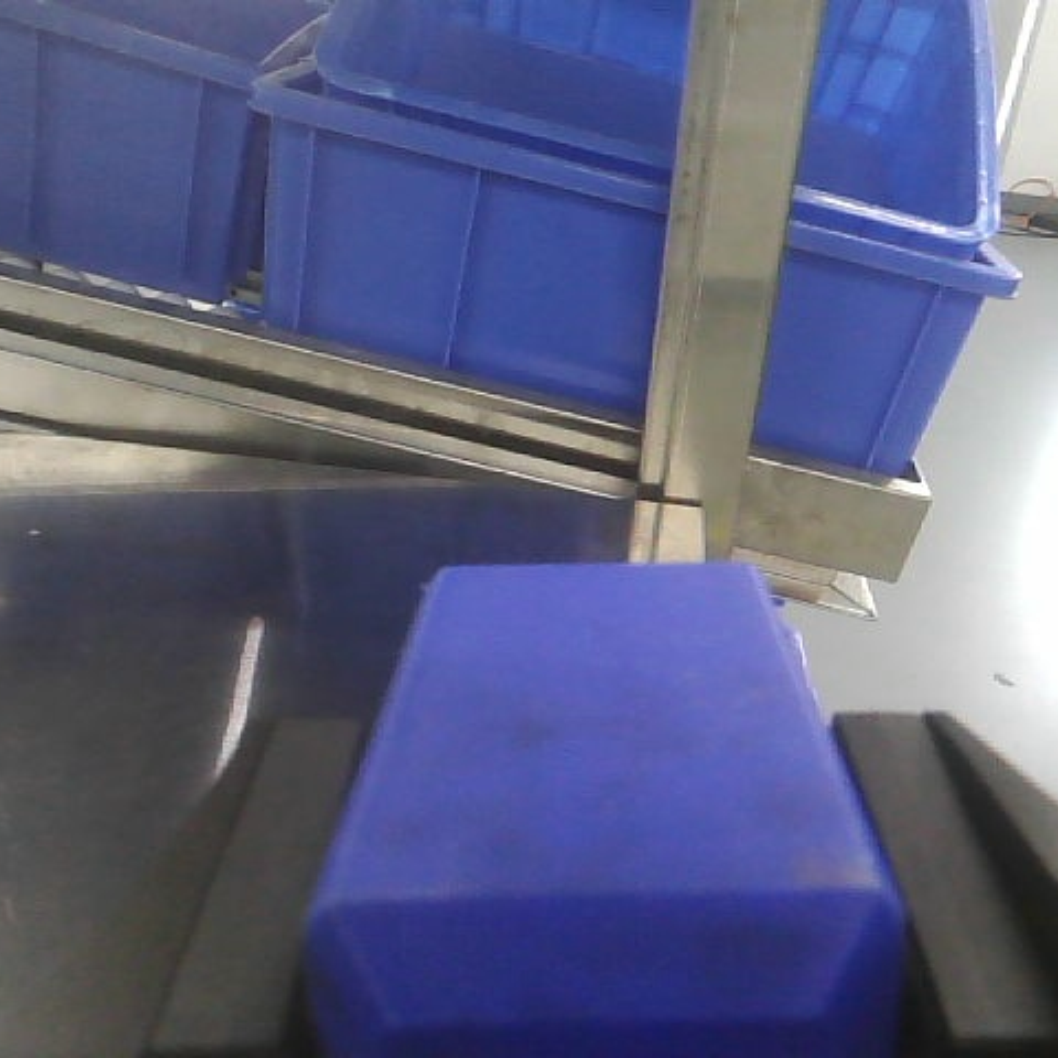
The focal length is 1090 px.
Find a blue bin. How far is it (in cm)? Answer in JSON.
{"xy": [607, 849], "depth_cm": 8.0}
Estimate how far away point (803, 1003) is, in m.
0.07
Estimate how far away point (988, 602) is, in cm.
199.5
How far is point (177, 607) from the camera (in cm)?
52.1
